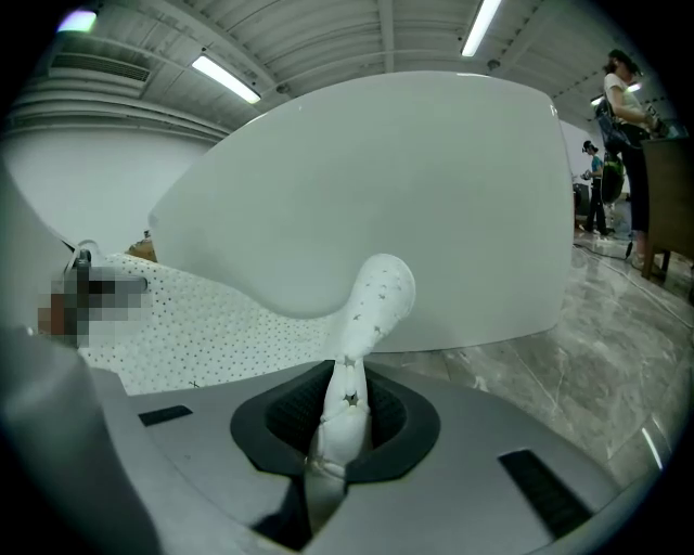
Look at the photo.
Out of pixel column 406, row 201 and pixel column 426, row 370, closest to the camera is pixel column 406, row 201.
Relative to the camera, pixel column 295, row 240 sits at a depth of thirty centimetres.
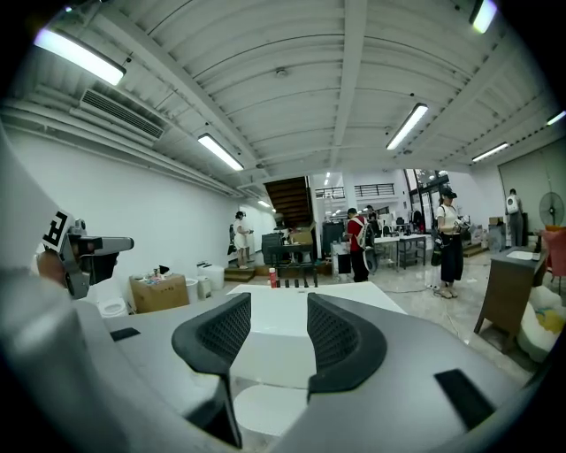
Out of pixel column 285, row 134 and pixel column 248, row 196, closest to the camera is pixel column 285, row 134.
Relative to the camera, pixel column 264, row 188 sits at a depth of four hundred fifteen centimetres.
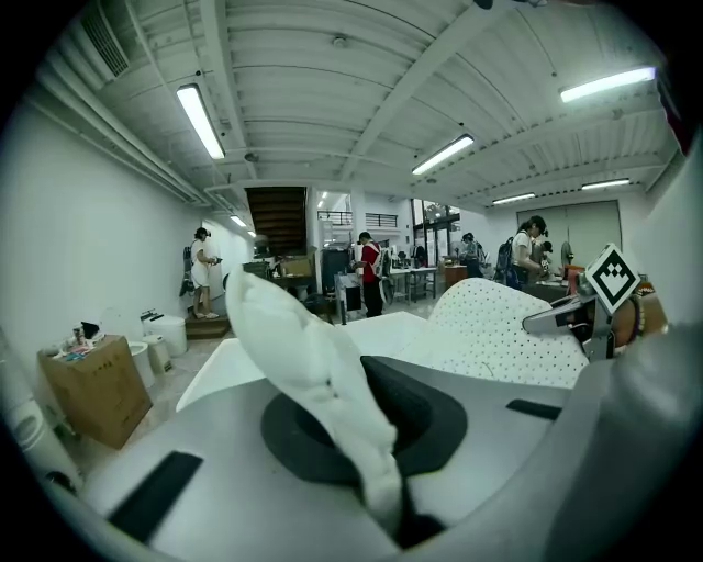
Out of pixel column 378, row 321 and pixel column 252, row 157, closest to the camera is pixel column 378, row 321.
Relative to the camera, pixel column 382, row 132 sits at a depth of one hundred eighty-eight centimetres.
